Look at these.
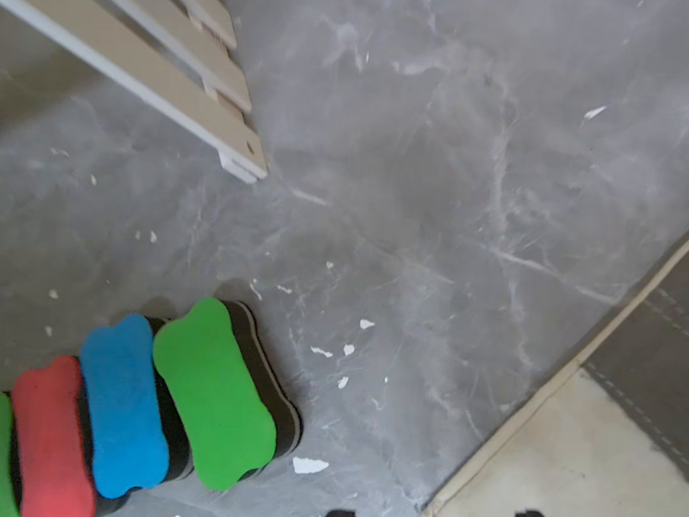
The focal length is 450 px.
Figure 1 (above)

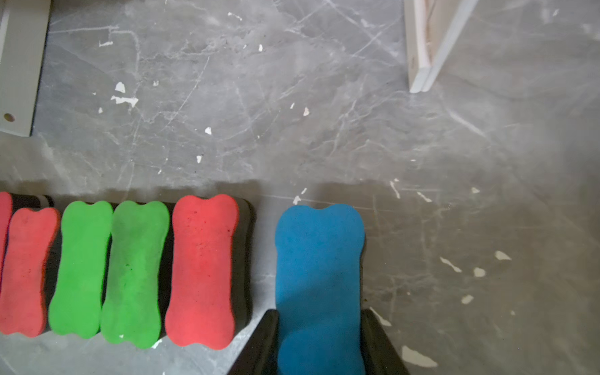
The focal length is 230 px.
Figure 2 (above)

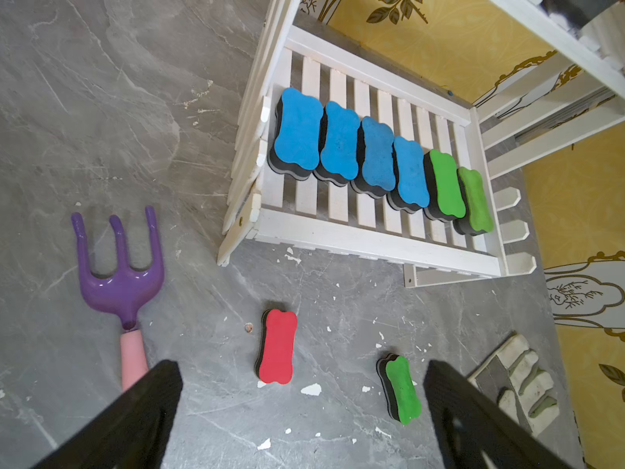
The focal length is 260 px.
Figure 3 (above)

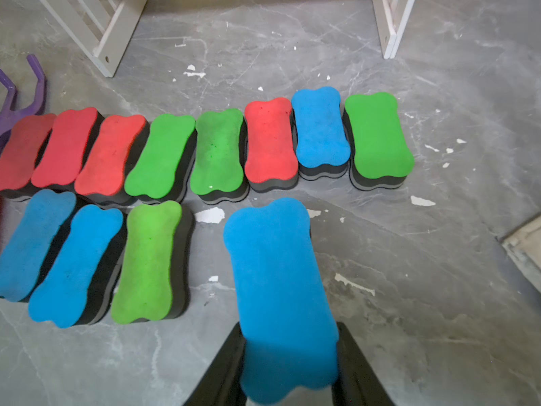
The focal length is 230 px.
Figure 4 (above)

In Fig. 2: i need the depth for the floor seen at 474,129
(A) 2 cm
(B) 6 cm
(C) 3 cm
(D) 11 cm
(D) 11 cm
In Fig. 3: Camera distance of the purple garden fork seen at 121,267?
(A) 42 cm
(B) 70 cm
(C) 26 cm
(C) 26 cm
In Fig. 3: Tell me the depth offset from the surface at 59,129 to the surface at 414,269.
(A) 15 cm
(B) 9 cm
(A) 15 cm
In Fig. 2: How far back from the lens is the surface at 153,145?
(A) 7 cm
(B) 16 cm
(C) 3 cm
(B) 16 cm
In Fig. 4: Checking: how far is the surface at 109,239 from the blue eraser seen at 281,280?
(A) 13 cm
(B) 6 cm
(A) 13 cm
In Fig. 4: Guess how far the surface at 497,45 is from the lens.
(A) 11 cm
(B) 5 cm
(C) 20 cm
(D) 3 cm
(C) 20 cm
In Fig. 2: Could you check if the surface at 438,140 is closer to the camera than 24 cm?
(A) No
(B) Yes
(B) Yes
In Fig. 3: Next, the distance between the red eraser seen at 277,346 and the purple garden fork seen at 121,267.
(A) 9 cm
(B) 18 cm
(B) 18 cm
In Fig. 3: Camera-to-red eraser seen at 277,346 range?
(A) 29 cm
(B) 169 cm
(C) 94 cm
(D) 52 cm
(A) 29 cm
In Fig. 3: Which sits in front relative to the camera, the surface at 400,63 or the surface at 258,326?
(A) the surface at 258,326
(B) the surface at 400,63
(A) the surface at 258,326
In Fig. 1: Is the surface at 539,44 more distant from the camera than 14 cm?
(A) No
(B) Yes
(B) Yes
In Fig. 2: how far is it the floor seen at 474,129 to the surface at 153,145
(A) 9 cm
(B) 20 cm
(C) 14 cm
(B) 20 cm
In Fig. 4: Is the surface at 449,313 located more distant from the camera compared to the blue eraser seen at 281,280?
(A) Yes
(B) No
(A) Yes
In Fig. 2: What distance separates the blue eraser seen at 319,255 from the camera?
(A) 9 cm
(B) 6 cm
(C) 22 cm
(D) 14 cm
(A) 9 cm
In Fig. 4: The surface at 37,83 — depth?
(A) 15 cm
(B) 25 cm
(B) 25 cm
